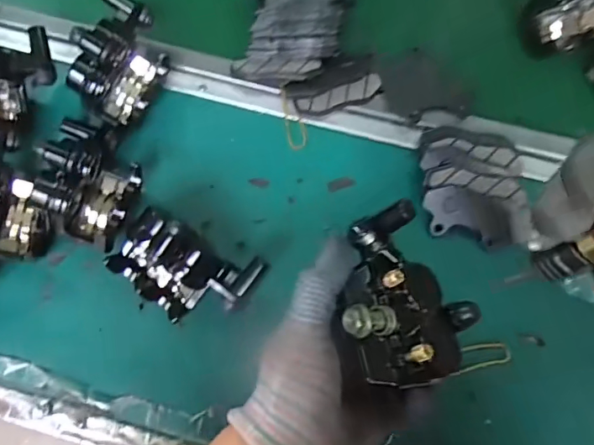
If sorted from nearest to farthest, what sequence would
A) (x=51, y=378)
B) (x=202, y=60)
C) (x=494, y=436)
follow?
(x=51, y=378)
(x=494, y=436)
(x=202, y=60)

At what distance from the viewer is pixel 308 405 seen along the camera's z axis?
0.25 metres

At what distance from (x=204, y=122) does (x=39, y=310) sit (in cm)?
19.9

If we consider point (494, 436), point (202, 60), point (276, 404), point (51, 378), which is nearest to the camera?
point (276, 404)

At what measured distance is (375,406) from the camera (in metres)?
0.27

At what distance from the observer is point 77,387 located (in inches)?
12.83

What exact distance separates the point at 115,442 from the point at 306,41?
0.34m

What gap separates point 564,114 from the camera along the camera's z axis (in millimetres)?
440

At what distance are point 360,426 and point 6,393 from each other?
0.24 m

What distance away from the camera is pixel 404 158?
0.41m

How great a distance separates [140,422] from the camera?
0.32 m

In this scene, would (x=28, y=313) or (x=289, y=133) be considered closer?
(x=28, y=313)

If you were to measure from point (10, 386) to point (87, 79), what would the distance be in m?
0.23

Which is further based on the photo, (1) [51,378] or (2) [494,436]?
(2) [494,436]

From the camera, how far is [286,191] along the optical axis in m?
0.39

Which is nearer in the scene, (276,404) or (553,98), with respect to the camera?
(276,404)

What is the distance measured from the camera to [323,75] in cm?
39.8

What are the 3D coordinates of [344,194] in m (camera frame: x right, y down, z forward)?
(0.036, -0.023, 0.397)

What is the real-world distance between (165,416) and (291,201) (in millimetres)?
187

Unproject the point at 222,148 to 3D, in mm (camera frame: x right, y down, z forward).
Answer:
(-63, -62, 398)

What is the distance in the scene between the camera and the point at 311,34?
1.303 ft

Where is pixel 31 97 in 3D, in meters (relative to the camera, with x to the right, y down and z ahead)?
(-0.221, -0.104, 0.377)

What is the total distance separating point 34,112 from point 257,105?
0.19 meters
